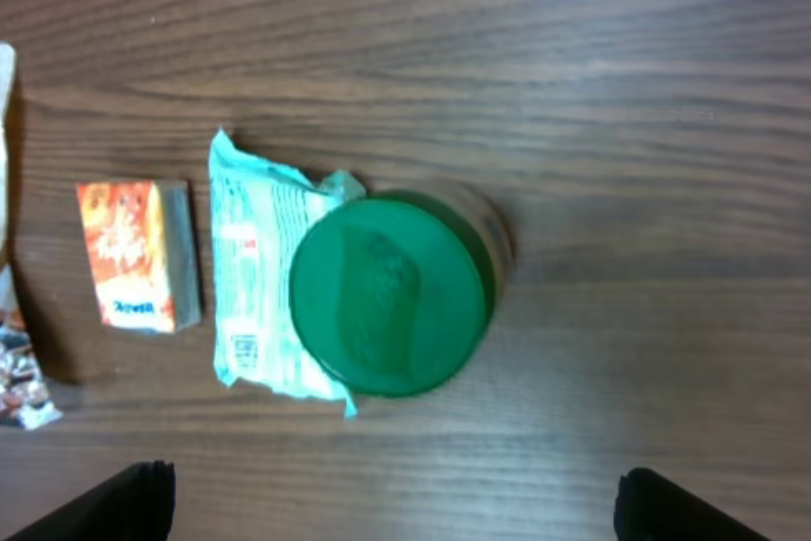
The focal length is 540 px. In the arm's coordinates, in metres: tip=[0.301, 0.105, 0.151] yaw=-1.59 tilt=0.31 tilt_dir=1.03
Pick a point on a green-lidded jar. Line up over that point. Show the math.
Green-lidded jar: pixel (403, 258)
Where the gripper would land: (465, 344)
Gap right in the picture ~ -0.019 m
Gap up in the picture ~ 0.026 m
Picture right, in the arm's axes = (cos(yaw), sin(yaw)) = (cos(-1.59), sin(-1.59)) = (-0.019, -1.000)
Picture up, in the arm's axes = (-sin(yaw), cos(yaw)) = (1.000, -0.019)
Move = gap right * picture right + gap up * picture up = -0.019 * (-0.019, -1.000) + 0.026 * (1.000, -0.019) = (0.026, 0.019) m
Goal = tip + move = (0.301, 0.105) + (0.026, 0.019) = (0.327, 0.124) m
Length of the move = sqrt(0.026**2 + 0.019**2) = 0.032 m
Already lined up (within 0.02 m)? 0.032 >= 0.02, so no
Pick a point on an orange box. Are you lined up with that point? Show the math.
Orange box: pixel (133, 209)
Where the gripper would land: (465, 344)
Gap right in the picture ~ -0.169 m
Gap up in the picture ~ 0.029 m
Picture right, in the arm's axes = (cos(yaw), sin(yaw)) = (cos(-1.59), sin(-1.59)) = (-0.019, -1.000)
Picture up, in the arm's axes = (-sin(yaw), cos(yaw)) = (1.000, -0.019)
Move = gap right * picture right + gap up * picture up = -0.169 * (-0.019, -1.000) + 0.029 * (1.000, -0.019) = (0.032, 0.168) m
Goal = tip + move = (0.301, 0.105) + (0.032, 0.168) = (0.333, 0.273) m
Length of the move = sqrt(0.032**2 + 0.168**2) = 0.171 m
Lined up (within 0.02 m)? 0.171 >= 0.02, so no
